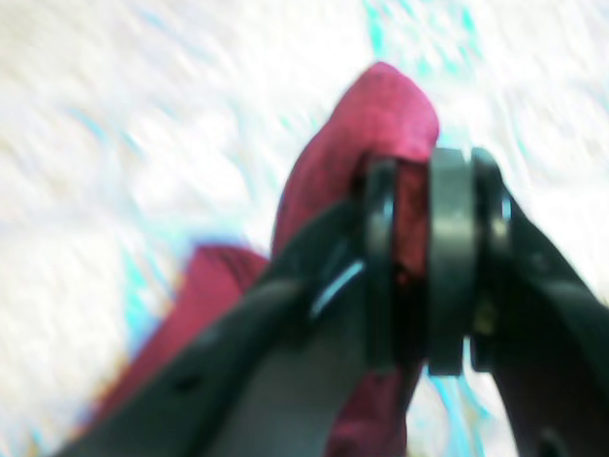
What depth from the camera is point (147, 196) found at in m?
0.351

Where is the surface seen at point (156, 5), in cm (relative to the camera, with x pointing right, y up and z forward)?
(-9.8, 15.5, 39.6)

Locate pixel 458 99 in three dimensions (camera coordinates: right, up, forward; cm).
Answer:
(11.3, 9.5, 37.3)

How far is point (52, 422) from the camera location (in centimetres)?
31.1

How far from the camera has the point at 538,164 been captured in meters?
0.357

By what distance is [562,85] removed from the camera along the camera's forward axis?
0.377 meters

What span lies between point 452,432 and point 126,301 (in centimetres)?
20.1

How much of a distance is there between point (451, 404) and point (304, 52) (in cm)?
25.7

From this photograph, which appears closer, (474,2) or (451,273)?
(451,273)

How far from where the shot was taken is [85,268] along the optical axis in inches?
13.27

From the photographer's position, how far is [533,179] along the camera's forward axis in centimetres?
35.3

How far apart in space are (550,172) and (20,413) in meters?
0.348

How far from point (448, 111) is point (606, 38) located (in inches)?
6.43

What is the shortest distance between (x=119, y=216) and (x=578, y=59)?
35.0cm

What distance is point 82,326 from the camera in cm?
32.7

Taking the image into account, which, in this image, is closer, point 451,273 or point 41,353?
point 451,273

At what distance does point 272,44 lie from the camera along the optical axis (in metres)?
0.386

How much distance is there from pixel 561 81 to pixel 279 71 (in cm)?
21.6

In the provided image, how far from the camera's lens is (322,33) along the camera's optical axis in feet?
1.275

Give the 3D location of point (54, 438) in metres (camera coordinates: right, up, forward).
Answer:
(-0.122, -0.107, 0.309)

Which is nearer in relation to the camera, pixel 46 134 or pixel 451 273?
pixel 451 273
